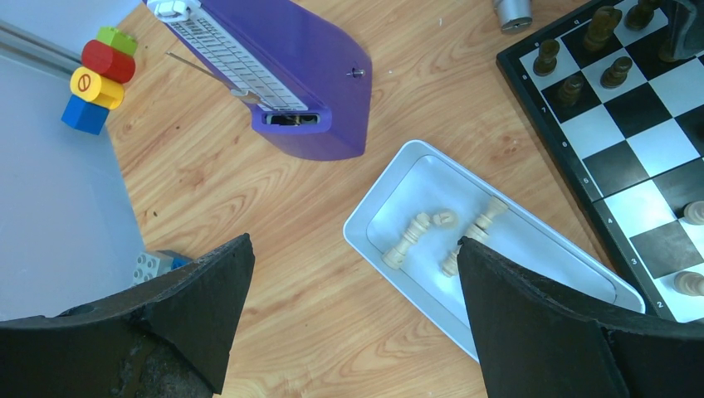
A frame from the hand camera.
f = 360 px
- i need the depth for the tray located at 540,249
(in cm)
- 28.3 cm.
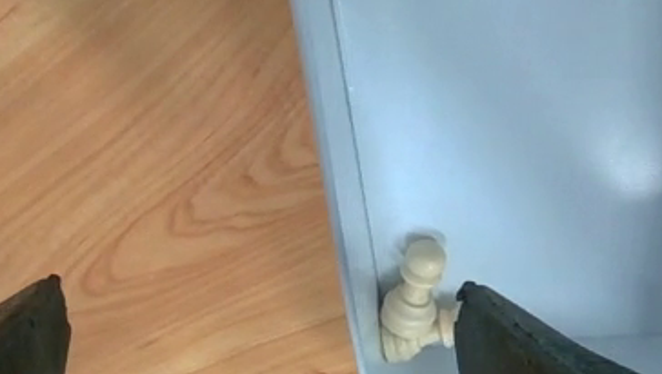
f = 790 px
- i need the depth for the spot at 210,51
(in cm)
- 19.2 cm.
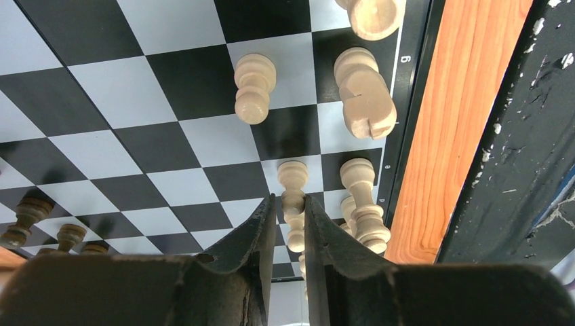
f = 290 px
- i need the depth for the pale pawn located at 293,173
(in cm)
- 14.9 cm.
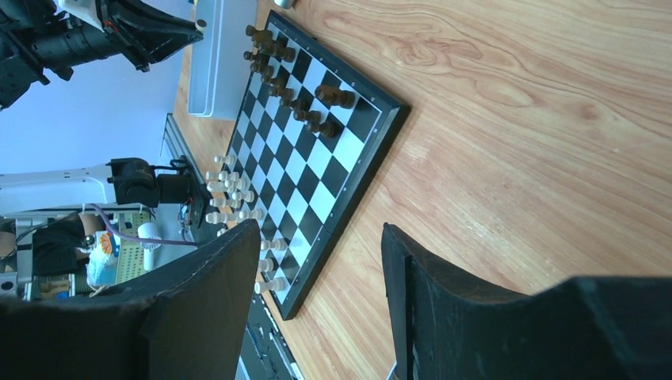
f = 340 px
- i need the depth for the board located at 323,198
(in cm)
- 34.7 cm.
